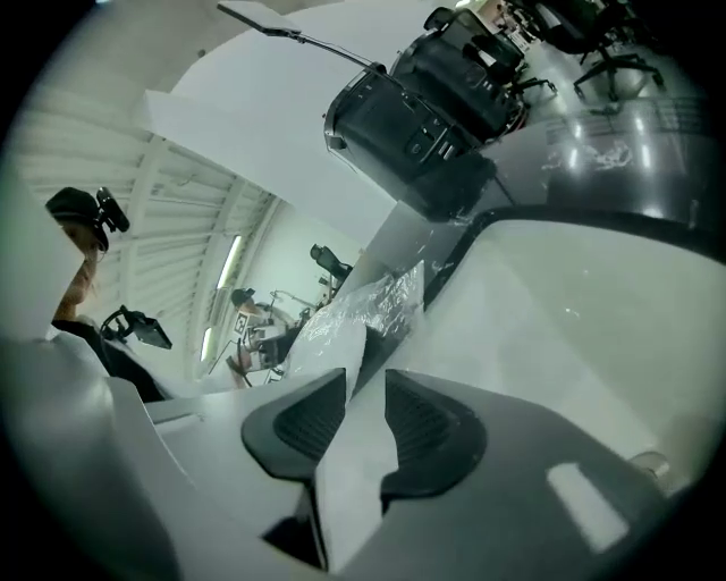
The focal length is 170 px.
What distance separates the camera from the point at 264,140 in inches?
19.83

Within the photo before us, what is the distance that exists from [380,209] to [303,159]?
14.67 inches

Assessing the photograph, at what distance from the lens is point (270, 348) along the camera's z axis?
0.349m

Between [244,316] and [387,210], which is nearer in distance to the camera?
[244,316]

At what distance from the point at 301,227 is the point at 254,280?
70.05 inches

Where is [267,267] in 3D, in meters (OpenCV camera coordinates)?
(-2.406, -0.495, 3.856)

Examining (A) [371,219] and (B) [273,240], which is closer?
(A) [371,219]

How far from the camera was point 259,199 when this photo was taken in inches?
121.30

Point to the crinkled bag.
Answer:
[357, 312]

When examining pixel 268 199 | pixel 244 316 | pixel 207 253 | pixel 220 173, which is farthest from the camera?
pixel 268 199

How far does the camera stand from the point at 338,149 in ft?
2.645

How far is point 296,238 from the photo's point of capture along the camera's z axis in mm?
3821

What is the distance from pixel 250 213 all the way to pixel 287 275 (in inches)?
65.02

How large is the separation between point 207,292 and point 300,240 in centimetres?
233.5

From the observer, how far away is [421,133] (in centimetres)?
67.9

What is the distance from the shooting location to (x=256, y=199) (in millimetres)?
2991

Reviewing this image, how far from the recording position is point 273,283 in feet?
13.050

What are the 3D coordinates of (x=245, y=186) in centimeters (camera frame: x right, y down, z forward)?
(-197.7, -166.4, 225.3)
